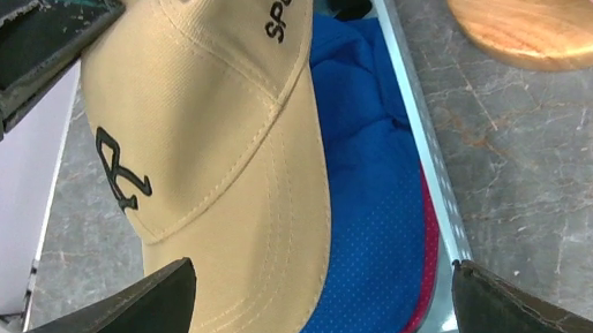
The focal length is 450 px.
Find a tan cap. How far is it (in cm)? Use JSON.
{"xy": [197, 80], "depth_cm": 18.6}
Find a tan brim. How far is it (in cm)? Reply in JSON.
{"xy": [256, 247], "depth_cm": 20.3}
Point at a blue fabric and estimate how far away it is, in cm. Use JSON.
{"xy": [367, 303], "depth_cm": 28.5}
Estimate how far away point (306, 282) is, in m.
0.20
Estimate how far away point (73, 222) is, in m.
0.51
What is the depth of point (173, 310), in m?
0.13
